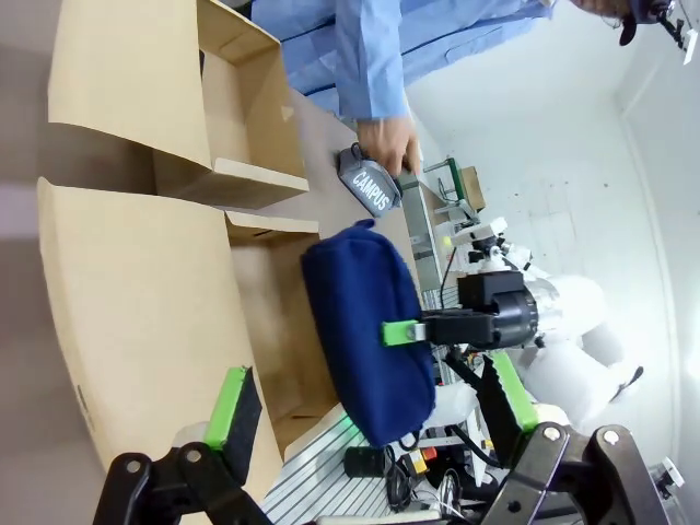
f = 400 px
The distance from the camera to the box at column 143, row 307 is 0.224 metres.
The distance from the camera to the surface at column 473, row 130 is 3.511 metres.
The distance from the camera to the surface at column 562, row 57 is 2.434 metres.
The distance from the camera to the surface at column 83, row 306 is 0.176 metres.
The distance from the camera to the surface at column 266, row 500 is 0.604 metres.
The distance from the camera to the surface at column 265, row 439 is 0.314 metres.
